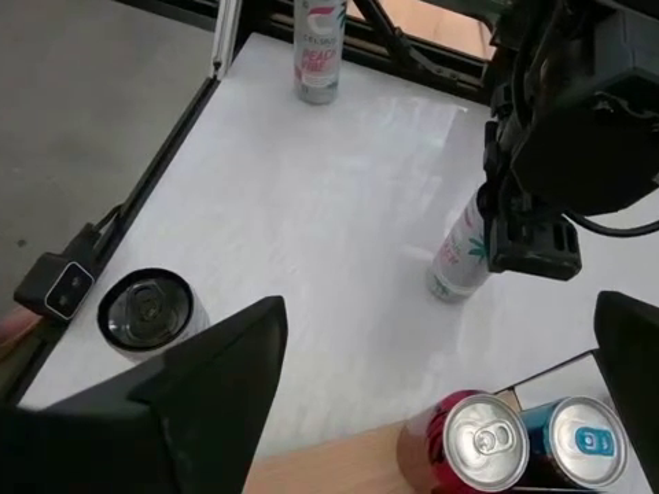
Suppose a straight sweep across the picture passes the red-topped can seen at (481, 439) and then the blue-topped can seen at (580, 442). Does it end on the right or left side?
Right.

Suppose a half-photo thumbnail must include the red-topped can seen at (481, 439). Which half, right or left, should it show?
Right.

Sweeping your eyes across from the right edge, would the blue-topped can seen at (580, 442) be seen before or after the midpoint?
Before.

